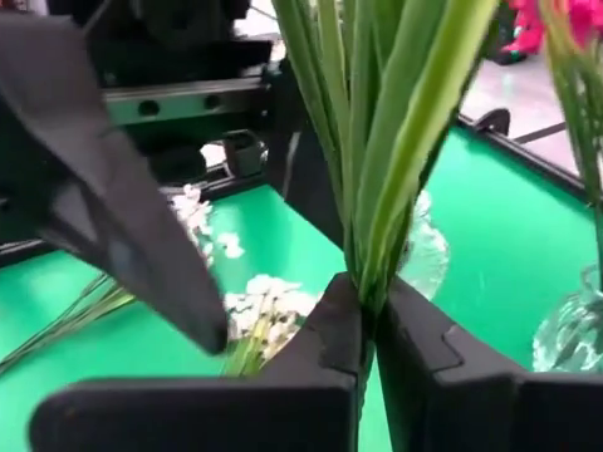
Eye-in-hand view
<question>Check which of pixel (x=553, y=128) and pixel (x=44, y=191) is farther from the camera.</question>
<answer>pixel (x=553, y=128)</answer>
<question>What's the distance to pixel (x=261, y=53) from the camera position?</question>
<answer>14.4 cm</answer>
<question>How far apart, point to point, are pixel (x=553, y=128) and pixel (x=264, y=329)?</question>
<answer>256.3 cm</answer>
